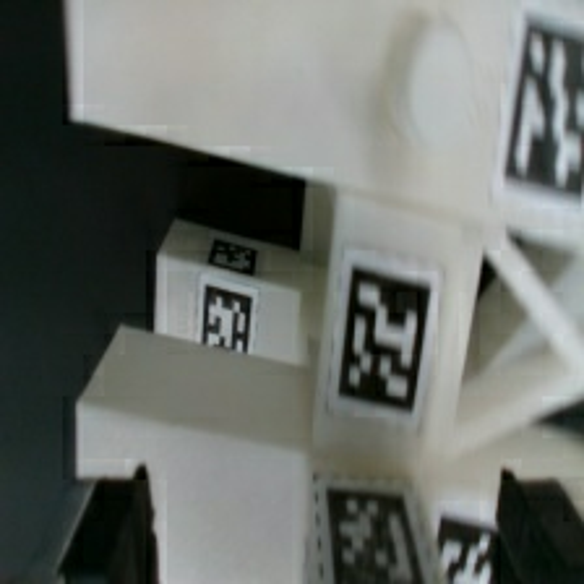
Question: distance camera the spot at [350, 139]
[A] 9.1 cm
[B] 6.1 cm
Answer: A

Question: Which has the larger depth value, the spot at [37, 74] or the spot at [173, 342]?
[A] the spot at [37, 74]
[B] the spot at [173, 342]
Answer: A

Question: Which has the lower depth value, the spot at [6, 285] or the spot at [397, 303]?
[A] the spot at [397, 303]
[B] the spot at [6, 285]
Answer: A

